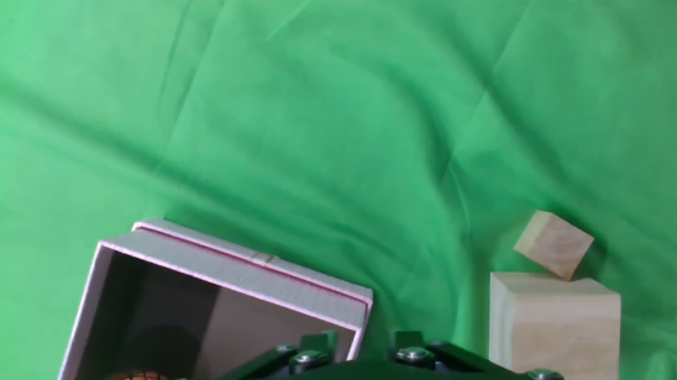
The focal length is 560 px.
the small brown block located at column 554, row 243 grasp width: 3.9 cm.
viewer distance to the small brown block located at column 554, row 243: 34.3 cm.
